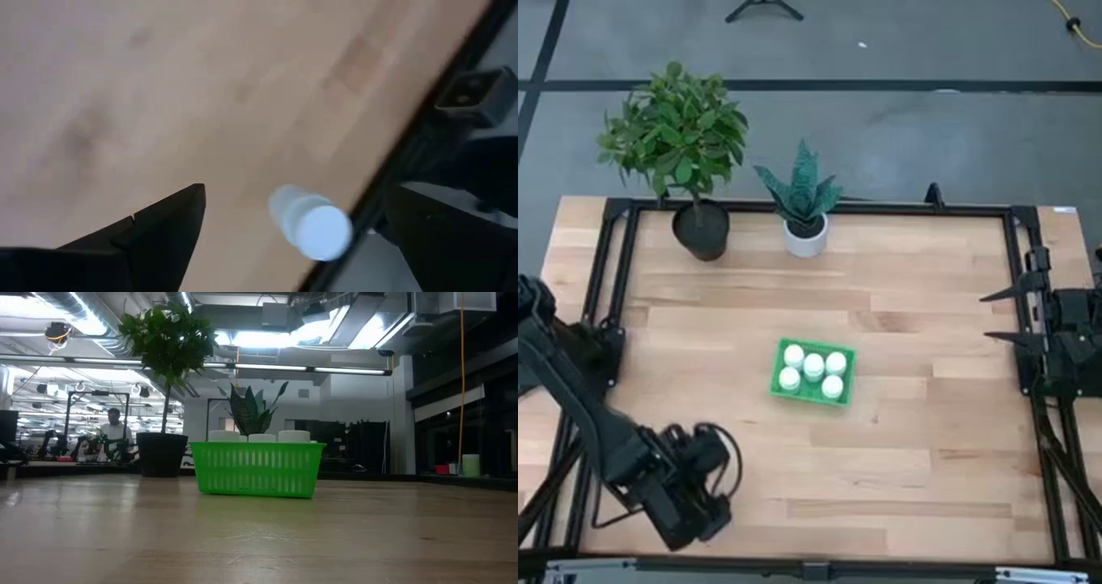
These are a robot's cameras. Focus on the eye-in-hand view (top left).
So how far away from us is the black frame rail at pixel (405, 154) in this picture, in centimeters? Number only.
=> 25.2
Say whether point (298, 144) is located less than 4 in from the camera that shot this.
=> no
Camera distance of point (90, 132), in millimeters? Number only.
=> 190
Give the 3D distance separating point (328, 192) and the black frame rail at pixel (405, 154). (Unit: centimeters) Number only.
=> 8.7
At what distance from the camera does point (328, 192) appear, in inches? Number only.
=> 9.4
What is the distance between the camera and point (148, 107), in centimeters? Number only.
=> 19.9
